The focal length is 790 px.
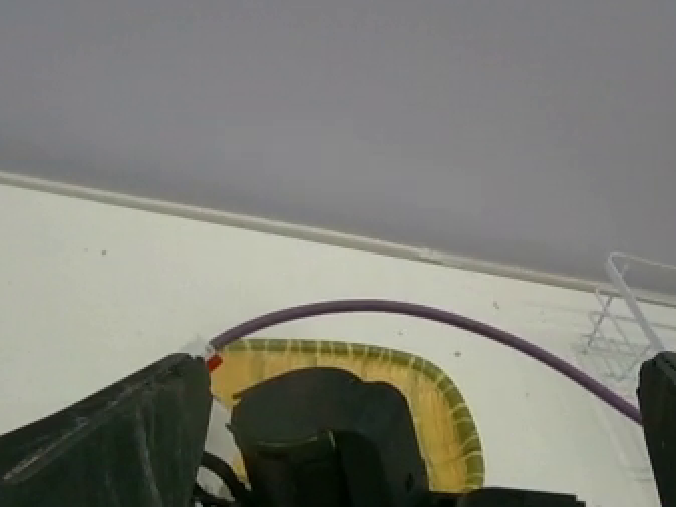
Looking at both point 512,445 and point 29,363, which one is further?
point 512,445

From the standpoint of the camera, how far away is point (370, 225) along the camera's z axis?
866 mm

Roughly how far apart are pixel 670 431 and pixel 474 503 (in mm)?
236

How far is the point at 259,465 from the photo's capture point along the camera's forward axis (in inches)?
12.00

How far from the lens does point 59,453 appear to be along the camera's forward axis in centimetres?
10.1

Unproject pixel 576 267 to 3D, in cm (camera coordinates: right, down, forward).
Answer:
(29.5, 1.7, 94.0)

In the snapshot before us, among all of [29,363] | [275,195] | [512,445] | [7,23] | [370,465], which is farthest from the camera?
[275,195]

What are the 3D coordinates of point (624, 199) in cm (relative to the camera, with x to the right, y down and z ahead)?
(33.6, -6.4, 88.6)

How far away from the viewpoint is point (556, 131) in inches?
32.32

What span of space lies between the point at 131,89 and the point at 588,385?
1.679 ft

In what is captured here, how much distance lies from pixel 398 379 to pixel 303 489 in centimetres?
34.5

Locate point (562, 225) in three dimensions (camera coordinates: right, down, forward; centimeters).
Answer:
(26.4, -3.3, 89.8)

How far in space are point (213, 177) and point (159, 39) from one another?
147 millimetres

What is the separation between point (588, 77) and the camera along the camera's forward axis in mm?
787

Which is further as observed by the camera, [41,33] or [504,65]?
[504,65]

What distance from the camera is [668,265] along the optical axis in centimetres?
95.7

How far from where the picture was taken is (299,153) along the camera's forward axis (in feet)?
2.634

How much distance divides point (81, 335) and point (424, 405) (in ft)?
0.871

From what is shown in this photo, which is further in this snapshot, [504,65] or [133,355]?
[504,65]

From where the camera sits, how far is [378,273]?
2.633 ft

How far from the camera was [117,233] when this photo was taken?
0.723m

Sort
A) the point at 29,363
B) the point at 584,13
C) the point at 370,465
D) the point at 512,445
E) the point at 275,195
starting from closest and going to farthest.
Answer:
the point at 370,465 → the point at 29,363 → the point at 512,445 → the point at 584,13 → the point at 275,195

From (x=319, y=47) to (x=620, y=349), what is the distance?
44.7 cm
